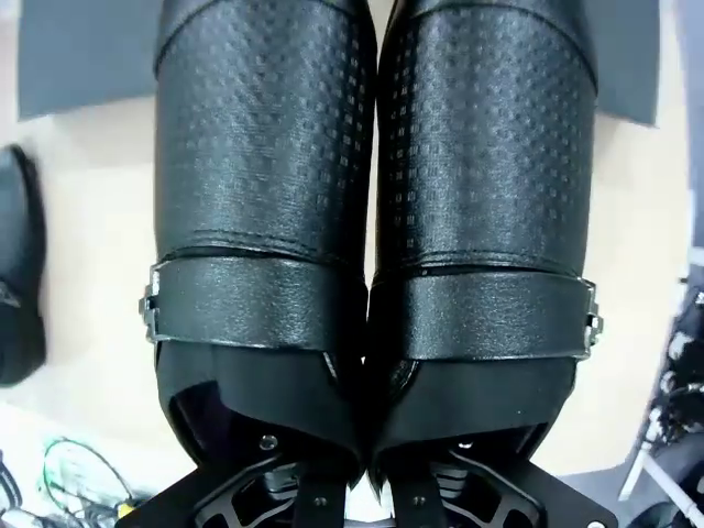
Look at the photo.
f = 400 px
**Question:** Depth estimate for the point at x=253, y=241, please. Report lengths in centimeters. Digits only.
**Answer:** 8.8

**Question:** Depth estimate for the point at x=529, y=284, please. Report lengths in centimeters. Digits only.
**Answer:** 8.4

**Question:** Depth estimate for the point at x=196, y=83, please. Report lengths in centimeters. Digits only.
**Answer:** 8.8

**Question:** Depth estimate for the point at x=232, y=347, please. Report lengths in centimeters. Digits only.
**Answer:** 8.7

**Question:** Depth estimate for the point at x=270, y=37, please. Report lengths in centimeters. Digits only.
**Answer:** 8.5

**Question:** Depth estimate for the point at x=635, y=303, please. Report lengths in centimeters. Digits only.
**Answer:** 33.5

